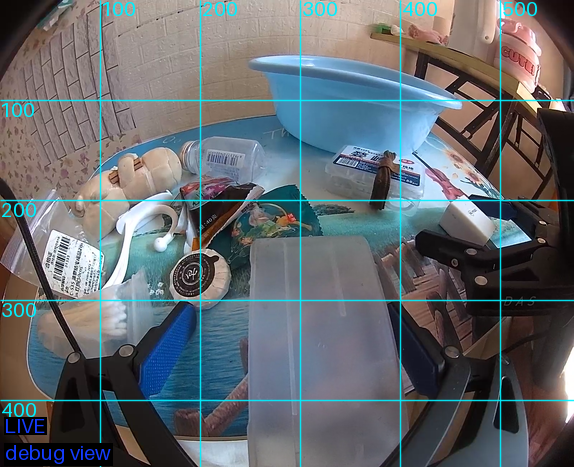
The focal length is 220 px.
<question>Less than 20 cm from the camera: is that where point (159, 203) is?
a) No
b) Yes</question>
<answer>b</answer>
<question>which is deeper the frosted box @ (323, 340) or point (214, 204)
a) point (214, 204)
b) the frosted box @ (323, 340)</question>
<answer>a</answer>
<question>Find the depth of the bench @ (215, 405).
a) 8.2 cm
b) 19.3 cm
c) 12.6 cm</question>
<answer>a</answer>
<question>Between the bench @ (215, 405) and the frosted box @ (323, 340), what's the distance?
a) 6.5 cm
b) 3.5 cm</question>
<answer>a</answer>
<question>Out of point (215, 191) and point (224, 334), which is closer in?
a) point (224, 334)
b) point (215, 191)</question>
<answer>a</answer>
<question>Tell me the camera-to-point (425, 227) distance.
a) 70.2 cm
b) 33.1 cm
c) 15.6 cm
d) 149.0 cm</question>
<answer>c</answer>
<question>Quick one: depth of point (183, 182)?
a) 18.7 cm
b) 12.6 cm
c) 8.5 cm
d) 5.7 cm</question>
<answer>a</answer>
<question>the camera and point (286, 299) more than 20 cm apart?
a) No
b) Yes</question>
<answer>a</answer>
